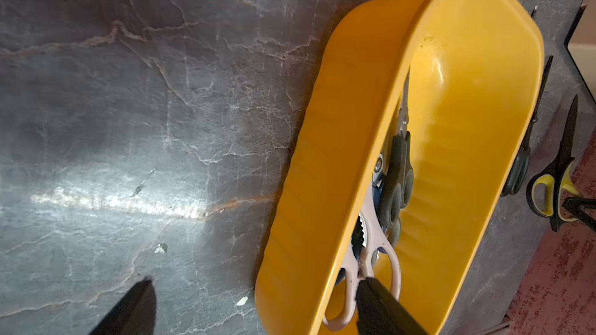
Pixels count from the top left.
Tell me the gap between the fingertips and the box near column 330, row 162.
Around 7.5 cm to the box near column 330, row 162.

